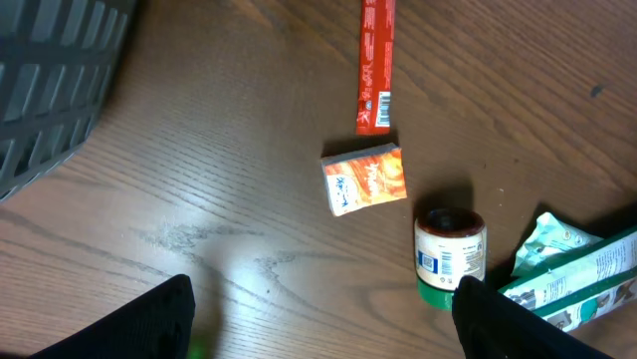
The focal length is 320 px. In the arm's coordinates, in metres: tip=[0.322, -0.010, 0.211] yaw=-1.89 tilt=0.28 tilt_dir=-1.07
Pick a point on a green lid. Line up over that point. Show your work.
Green lid: at (436, 297)
Spot straight below the gripper: (274, 157)
Error right in the image ~ 0.153 m
Error up in the image ~ -0.137 m
Image right, in the arm's axes = (cos(yaw), sin(yaw)) = (cos(-1.89), sin(-1.89)) = (-0.314, -0.949)
Image up, in the arm's axes = (-sin(yaw), cos(yaw)) = (0.949, -0.314)
Move = error right * image right + error up * image up = 0.153 * (-0.314, -0.949) + (-0.137) * (0.949, -0.314) = (-0.178, -0.102) m
New position = tip + move = (0.322, -0.010) + (-0.178, -0.102) = (0.144, -0.112) m
Distance to move = sqrt((-0.178)**2 + (-0.102)**2) = 0.205 m
Lined up before moving (within 0.02 m)? 0.205 >= 0.02, so no
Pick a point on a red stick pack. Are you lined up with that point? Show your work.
Red stick pack: at (372, 18)
Spot straight below the gripper: (274, 157)
Error right in the image ~ 0.087 m
Error up in the image ~ 0.122 m
Image right, in the arm's axes = (cos(yaw), sin(yaw)) = (cos(-1.89), sin(-1.89)) = (-0.314, -0.949)
Image up, in the arm's axes = (-sin(yaw), cos(yaw)) = (0.949, -0.314)
Move = error right * image right + error up * image up = 0.087 * (-0.314, -0.949) + 0.122 * (0.949, -0.314) = (0.088, -0.121) m
New position = tip + move = (0.322, -0.010) + (0.088, -0.121) = (0.410, -0.131) m
Distance to move = sqrt(0.088**2 + (-0.121)**2) = 0.150 m
Lined up (within 0.02 m)? 0.150 >= 0.02, so no
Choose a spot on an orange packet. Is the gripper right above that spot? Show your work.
Orange packet: at (363, 174)
Spot straight below the gripper: (274, 157)
Error right in the image ~ 0.078 m
Error up in the image ~ -0.012 m
Image right, in the arm's axes = (cos(yaw), sin(yaw)) = (cos(-1.89), sin(-1.89)) = (-0.314, -0.949)
Image up, in the arm's axes = (-sin(yaw), cos(yaw)) = (0.949, -0.314)
Move = error right * image right + error up * image up = 0.078 * (-0.314, -0.949) + (-0.012) * (0.949, -0.314) = (-0.036, -0.070) m
New position = tip + move = (0.322, -0.010) + (-0.036, -0.070) = (0.286, -0.080) m
Distance to move = sqrt((-0.036)**2 + (-0.070)**2) = 0.079 m
Lined up (within 0.02 m)? 0.079 >= 0.02, so no
